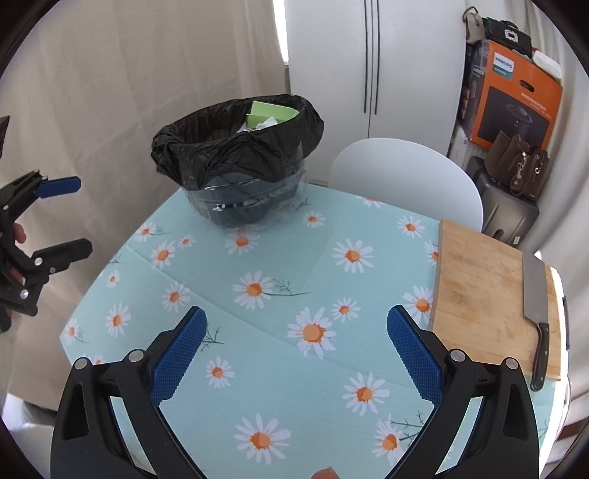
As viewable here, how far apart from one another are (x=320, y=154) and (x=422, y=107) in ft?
2.469

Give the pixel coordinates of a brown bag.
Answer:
(519, 170)

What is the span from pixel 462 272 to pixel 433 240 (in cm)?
8.3

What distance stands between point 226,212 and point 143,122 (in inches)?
20.12

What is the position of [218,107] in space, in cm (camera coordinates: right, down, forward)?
(-15.3, -27.9, 38.1)

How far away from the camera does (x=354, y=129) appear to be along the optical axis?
1.203 metres

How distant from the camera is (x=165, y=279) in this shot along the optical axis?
1.115 feet

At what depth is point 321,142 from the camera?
1.371 meters

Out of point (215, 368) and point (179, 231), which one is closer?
point (215, 368)

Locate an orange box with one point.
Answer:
(511, 96)

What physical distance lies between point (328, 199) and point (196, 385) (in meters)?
0.387

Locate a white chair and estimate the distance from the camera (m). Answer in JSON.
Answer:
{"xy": [405, 177], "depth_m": 0.463}

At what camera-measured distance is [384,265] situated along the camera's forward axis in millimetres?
326

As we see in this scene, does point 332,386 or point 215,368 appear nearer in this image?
point 332,386

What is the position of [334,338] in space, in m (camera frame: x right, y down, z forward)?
(0.050, 0.116, 0.264)

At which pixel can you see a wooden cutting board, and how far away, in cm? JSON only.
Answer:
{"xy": [485, 294], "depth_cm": 24.8}

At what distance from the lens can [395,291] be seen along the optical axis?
295 millimetres

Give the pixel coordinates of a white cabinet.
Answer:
(372,55)

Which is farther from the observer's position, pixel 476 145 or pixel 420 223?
pixel 476 145

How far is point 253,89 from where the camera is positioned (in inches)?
34.46

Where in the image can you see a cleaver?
(535,313)

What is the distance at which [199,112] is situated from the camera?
36.5cm

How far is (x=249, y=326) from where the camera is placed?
0.281 metres
